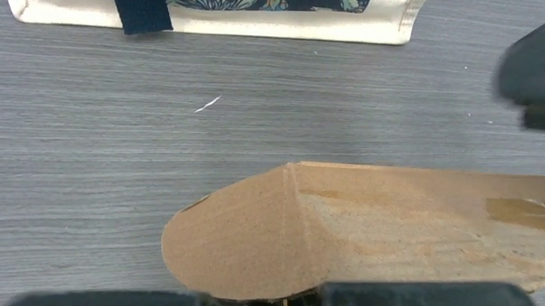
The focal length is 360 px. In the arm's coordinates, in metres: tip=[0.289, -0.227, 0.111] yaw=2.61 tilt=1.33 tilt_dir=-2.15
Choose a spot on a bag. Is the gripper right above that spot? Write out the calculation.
Bag: at (362, 8)
Where the gripper would land: (255, 283)
Gap right in the image: about 0.081 m
Gap up in the image: about 0.231 m
Image right, in the arm's axes = (cos(yaw), sin(yaw)) = (cos(2.61), sin(2.61)) = (-0.862, 0.507)
Image up, in the arm's axes = (-sin(yaw), cos(yaw)) = (-0.507, -0.862)
Move = gap right * image right + gap up * image up = 0.081 * (-0.862, 0.507) + 0.231 * (-0.507, -0.862) = (-0.187, -0.158) m
Goal = tip + move = (0.289, -0.227) + (-0.187, -0.158) = (0.102, -0.385) m
Length of the move = sqrt((-0.187)^2 + (-0.158)^2) = 0.245 m
Lined up (within 0.02 m)? 0.245 >= 0.02, so no
